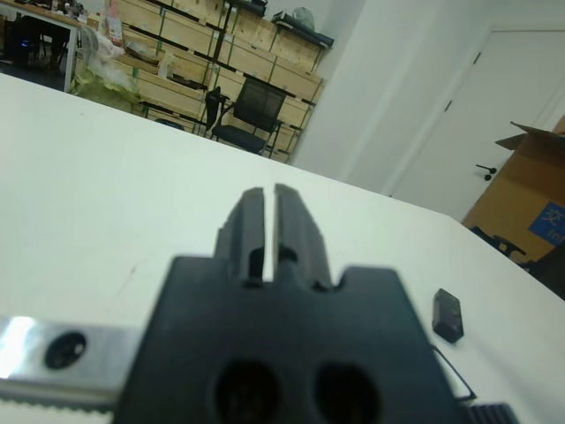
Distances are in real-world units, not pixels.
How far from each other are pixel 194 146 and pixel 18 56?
3.53 meters

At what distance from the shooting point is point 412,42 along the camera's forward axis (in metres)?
2.38

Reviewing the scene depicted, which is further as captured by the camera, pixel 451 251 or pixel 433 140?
pixel 433 140

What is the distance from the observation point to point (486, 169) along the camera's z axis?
80.52 inches

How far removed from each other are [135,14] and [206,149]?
271.0cm

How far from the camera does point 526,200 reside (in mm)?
1564

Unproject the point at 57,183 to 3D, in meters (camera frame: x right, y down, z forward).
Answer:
(-0.220, -0.032, 0.273)

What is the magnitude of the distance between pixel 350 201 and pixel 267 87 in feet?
6.53

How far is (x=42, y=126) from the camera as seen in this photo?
369mm

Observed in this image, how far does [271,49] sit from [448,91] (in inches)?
71.83

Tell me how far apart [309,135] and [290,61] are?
0.78 metres

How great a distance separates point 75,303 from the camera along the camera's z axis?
17.2cm

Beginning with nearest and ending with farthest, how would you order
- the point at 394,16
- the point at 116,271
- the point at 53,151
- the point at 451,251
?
1. the point at 116,271
2. the point at 53,151
3. the point at 451,251
4. the point at 394,16

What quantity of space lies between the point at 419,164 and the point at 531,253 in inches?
58.07

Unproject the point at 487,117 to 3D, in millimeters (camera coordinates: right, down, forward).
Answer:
(1848, -807, 2152)

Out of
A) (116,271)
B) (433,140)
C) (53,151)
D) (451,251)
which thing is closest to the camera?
(116,271)

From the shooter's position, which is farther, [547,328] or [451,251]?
[451,251]

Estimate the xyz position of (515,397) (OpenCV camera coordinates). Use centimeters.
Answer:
(24.4, 18.0, 24.2)

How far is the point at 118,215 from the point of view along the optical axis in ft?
0.87

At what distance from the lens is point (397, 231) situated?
1.762ft

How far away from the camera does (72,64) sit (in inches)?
90.00

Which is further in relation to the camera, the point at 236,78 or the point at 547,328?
the point at 236,78

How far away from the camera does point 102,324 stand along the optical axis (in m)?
0.17
